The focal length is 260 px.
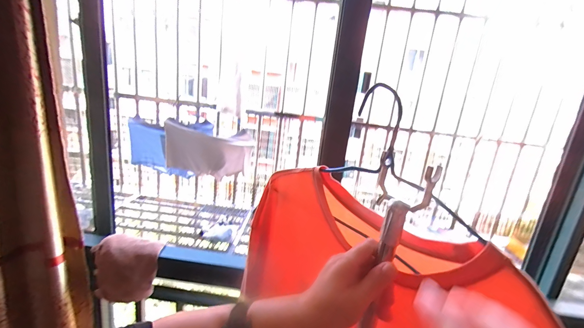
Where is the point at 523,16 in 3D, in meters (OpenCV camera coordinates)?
(0.916, -0.583, 1.013)

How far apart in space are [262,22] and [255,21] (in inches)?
1.10

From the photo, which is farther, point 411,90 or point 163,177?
point 163,177

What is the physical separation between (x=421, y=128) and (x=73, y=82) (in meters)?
1.61

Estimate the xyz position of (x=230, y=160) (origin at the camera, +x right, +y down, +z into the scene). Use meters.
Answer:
(-0.276, -0.016, 1.150)

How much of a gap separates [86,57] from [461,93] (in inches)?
51.57

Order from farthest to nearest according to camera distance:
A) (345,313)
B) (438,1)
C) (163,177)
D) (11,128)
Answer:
(163,177)
(438,1)
(11,128)
(345,313)

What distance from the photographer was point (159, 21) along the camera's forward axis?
1.18m

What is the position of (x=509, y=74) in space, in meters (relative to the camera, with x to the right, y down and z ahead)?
(0.902, -0.372, 1.065)

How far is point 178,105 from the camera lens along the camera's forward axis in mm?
1232

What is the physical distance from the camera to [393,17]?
1039 mm

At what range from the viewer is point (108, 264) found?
26.82 inches

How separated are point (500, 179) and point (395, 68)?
0.71 m

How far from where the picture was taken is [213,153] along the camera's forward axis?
1151 mm

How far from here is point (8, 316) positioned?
0.63 meters

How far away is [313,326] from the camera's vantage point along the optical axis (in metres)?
0.27

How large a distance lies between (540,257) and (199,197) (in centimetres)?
131.3

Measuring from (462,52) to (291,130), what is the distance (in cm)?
78.1

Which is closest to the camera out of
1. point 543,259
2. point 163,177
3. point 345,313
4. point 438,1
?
point 345,313

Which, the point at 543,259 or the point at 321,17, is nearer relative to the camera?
the point at 543,259

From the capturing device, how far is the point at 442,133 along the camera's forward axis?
1130 millimetres

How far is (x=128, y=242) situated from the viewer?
712 millimetres
